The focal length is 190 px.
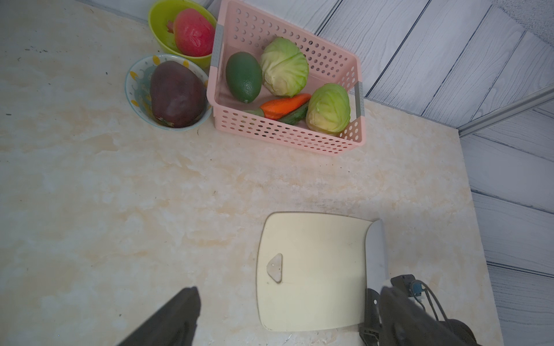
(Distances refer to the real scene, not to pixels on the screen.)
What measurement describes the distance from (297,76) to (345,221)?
294mm

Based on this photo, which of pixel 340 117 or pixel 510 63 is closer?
pixel 340 117

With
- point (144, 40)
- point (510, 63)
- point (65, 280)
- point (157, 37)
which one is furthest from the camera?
point (510, 63)

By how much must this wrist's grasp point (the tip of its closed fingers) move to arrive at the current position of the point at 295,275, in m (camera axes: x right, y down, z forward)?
(0.027, 0.114, 0.256)

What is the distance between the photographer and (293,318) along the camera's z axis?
13.14 inches

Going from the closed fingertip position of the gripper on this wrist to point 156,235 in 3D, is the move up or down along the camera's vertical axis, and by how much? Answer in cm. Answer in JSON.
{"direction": "down", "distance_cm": 3.1}

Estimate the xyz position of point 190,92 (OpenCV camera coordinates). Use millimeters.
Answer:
(-133, -118, 288)

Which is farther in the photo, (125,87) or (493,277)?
(493,277)

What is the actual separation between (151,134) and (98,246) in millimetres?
167

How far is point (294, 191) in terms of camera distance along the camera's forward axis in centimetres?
38.9

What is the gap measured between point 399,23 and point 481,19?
0.557ft

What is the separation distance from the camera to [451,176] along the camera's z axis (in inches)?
23.67

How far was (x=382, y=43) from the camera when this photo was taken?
1.412 feet

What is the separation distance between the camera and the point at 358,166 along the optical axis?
0.468 m

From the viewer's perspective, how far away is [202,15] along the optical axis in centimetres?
33.9

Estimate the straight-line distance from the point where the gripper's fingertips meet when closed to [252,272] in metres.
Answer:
0.257

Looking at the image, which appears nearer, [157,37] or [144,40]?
[157,37]

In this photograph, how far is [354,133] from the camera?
0.398 m

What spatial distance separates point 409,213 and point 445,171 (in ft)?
0.753

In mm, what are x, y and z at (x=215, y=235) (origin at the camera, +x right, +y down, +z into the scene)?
(-107, 89, 319)

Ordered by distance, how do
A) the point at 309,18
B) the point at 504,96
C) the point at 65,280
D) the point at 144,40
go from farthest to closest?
the point at 504,96, the point at 309,18, the point at 144,40, the point at 65,280

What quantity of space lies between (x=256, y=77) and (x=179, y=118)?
6.09 inches

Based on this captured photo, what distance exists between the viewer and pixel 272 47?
0.360 m

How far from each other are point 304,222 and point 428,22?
463mm

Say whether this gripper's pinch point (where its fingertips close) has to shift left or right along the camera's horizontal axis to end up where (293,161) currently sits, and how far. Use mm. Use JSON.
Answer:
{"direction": "right", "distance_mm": 27}

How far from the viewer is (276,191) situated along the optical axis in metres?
0.375

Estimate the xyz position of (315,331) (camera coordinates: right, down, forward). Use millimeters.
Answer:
(62, 255, 344)
